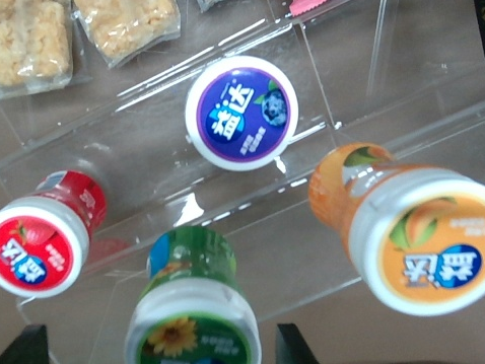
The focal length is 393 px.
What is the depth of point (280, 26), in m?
0.324
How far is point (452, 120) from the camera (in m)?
0.249
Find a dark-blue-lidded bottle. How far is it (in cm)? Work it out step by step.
Position in the image: (241, 113)
Opposite edges: (241, 56), (241, 170)
Span in pixels = 170 − 56 = 114 px
Real span ≈ 5.5 cm
Distance from the camera = focal length × real span ÷ span in pixels = 393 × 5.5 ÷ 114 = 19.0 cm
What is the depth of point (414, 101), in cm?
34.4
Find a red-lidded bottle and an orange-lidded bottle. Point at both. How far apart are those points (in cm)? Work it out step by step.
Red-lidded bottle: at (38, 245), depth ≈ 20.7 cm
Orange-lidded bottle: at (419, 239), depth ≈ 14.0 cm
Gap across the image ≈ 16.3 cm
Depth gap = 20.7 − 14.0 = 6.7 cm
Straight-line distance = √(gap across the image² + depth gap²) = √(16.3² + 6.7²) = 17.6 cm
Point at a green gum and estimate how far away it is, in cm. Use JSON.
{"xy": [193, 340], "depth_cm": 15.2}
